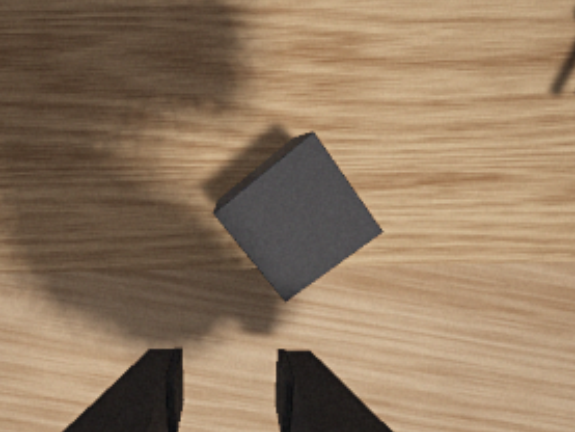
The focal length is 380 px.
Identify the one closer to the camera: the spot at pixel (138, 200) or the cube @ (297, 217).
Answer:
cube @ (297, 217)
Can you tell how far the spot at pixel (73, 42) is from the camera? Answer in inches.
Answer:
4.4
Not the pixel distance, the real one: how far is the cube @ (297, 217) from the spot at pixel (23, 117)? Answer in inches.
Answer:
3.6
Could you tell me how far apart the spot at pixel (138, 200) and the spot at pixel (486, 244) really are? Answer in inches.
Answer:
4.6
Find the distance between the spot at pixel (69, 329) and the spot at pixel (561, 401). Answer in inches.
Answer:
7.5
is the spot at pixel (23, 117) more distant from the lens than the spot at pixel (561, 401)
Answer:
no
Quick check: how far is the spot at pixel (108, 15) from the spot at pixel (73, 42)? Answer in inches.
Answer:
0.5
